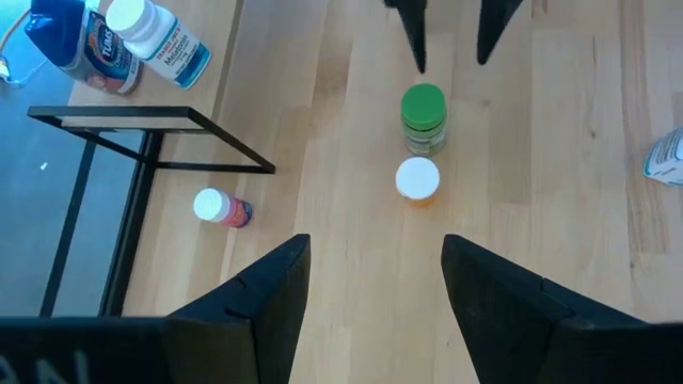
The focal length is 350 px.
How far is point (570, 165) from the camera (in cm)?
39.2
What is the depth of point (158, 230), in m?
0.498
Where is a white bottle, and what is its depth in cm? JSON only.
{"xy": [157, 37], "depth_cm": 29.7}
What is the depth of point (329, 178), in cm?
45.6
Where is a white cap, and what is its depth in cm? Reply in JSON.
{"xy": [418, 179], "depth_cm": 36.5}
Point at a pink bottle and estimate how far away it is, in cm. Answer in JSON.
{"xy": [224, 209], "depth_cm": 40.5}
